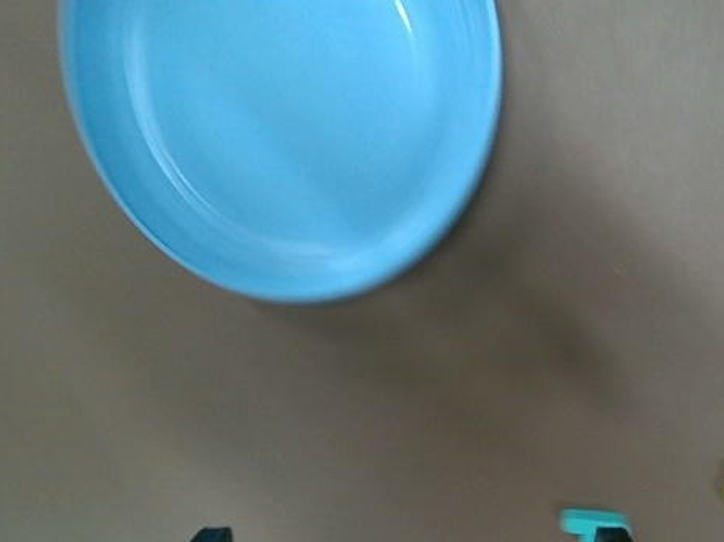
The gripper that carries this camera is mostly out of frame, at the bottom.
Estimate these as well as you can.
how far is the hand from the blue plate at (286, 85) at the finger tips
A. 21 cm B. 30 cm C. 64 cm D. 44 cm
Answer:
A
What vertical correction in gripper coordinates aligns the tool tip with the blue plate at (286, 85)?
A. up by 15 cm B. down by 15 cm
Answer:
A
